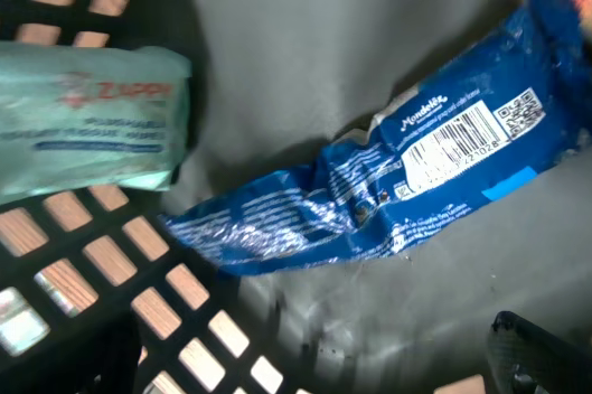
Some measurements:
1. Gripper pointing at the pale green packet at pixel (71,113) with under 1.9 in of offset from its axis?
nope
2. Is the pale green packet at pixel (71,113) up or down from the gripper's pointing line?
up
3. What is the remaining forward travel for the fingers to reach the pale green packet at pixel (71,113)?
roughly 67 mm
